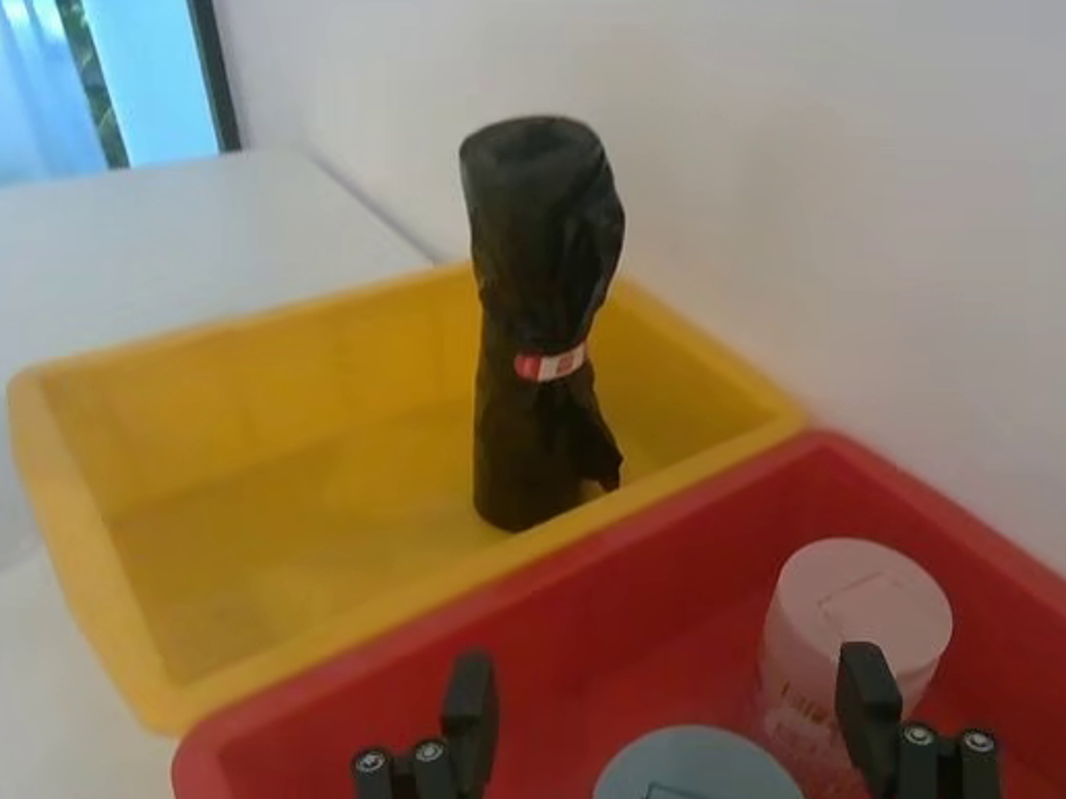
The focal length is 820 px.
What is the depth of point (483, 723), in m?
0.158
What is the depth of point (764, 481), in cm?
28.4
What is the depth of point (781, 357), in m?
0.327
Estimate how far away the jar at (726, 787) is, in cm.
18.0
